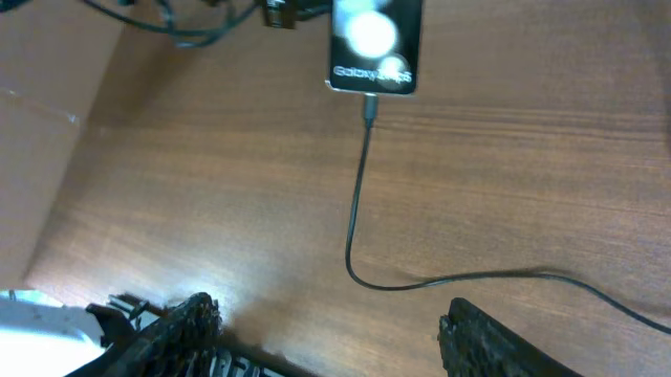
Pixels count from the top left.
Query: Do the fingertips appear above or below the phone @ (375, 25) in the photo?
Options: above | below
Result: below
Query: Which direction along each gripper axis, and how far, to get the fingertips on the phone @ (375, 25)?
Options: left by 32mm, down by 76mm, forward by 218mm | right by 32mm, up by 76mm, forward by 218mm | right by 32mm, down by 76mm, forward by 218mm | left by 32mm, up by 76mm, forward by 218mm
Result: right by 32mm, up by 76mm, forward by 218mm
